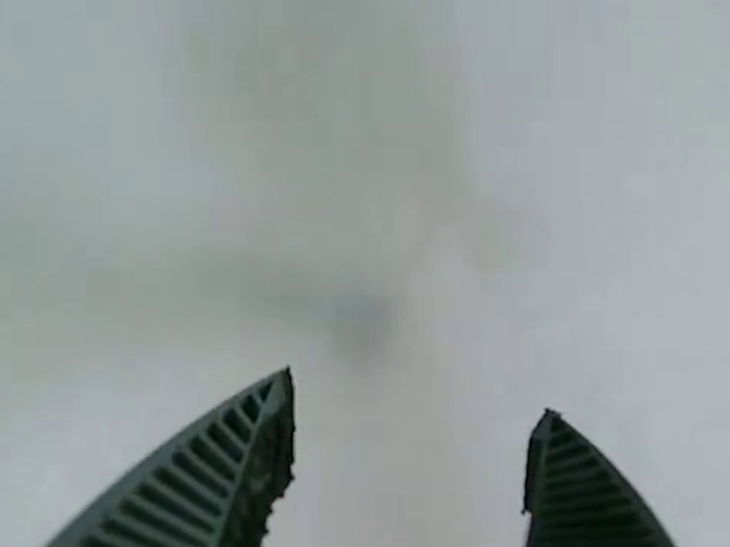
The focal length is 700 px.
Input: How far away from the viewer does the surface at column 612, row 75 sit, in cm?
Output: around 18.3 cm
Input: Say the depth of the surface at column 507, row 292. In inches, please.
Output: around 7.3 in
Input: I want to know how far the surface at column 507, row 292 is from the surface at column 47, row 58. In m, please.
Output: around 0.140 m
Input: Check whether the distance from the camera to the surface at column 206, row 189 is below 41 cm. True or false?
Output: true
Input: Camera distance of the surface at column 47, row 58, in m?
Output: around 0.189 m
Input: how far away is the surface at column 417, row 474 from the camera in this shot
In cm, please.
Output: around 18.6 cm
